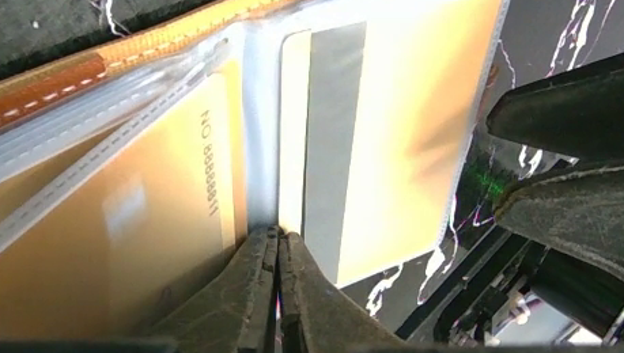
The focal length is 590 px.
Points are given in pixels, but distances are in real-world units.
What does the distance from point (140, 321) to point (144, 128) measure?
0.04m

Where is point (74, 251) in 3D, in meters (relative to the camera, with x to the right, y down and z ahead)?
(-0.035, 0.011, 0.086)

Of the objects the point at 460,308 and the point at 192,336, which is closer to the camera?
the point at 192,336

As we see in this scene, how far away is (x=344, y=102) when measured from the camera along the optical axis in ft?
0.42

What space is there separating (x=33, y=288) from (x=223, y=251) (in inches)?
1.73

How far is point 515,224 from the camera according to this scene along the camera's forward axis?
13.6cm

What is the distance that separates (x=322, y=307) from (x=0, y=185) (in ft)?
0.16

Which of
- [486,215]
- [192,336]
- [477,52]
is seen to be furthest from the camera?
[486,215]

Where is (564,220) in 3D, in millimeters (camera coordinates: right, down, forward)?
(55, 10, 129)

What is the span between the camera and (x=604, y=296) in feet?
1.10

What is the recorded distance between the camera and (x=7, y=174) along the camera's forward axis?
0.251ft

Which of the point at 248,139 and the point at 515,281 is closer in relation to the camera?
the point at 248,139

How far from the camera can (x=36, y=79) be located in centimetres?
8.3

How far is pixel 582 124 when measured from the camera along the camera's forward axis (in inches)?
6.20

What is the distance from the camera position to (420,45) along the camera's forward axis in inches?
5.05

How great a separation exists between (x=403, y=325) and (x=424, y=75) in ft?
0.58

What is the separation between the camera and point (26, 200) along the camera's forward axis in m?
0.08

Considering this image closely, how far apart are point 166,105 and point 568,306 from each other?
1.070 feet

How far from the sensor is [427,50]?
0.13m

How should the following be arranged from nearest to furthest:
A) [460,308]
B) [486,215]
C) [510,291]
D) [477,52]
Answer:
[477,52]
[486,215]
[460,308]
[510,291]

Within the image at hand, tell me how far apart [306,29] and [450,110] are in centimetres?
5.3

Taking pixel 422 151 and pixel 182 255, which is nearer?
pixel 182 255

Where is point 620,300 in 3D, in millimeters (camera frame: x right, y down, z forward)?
(170, 69, 331)
